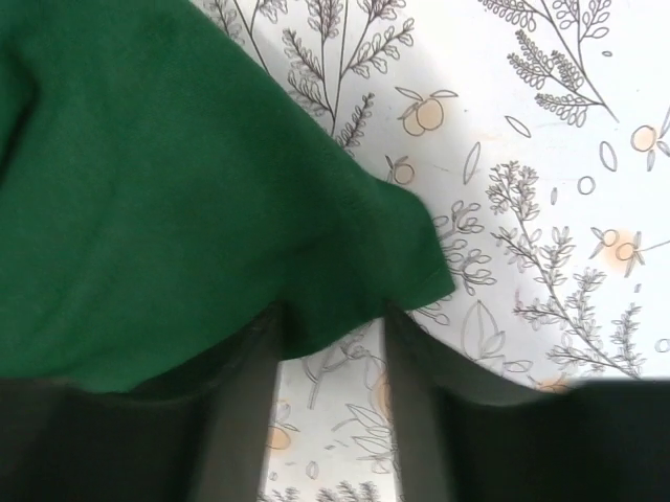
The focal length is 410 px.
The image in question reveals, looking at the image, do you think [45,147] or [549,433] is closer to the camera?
[549,433]

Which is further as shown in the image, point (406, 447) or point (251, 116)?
point (251, 116)

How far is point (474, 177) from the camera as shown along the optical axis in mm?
139

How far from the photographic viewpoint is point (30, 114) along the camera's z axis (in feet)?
0.398

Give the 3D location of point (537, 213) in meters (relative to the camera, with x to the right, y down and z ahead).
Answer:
(0.071, -0.015, 0.144)

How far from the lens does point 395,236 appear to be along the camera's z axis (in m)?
0.135

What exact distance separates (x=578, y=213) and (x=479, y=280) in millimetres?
41

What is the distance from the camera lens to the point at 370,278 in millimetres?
140

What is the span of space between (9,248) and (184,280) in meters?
0.058

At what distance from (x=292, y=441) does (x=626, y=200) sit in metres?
0.159

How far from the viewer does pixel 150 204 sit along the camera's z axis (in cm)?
13.1

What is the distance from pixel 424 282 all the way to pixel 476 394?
83 mm

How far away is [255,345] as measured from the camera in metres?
0.099

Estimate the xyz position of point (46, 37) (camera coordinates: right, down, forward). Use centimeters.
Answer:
(-8.1, -6.2, 11.5)

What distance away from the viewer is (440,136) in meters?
0.134

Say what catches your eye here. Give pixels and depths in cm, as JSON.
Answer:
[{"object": "garment", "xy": [158, 188], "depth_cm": 12.9}]

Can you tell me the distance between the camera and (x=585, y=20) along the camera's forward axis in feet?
0.406

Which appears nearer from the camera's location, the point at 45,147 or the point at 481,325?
the point at 45,147
